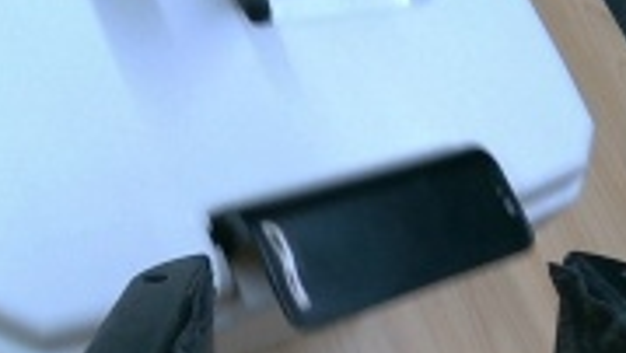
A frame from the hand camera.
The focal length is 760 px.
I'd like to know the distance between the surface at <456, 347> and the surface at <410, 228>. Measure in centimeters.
19.9
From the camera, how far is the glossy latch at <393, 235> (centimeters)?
15.6
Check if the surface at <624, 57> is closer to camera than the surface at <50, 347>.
No
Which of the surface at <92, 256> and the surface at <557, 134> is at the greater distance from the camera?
surface at <557, 134>
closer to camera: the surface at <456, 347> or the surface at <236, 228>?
surface at <236, 228>
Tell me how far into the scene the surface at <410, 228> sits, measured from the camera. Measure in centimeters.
15.8
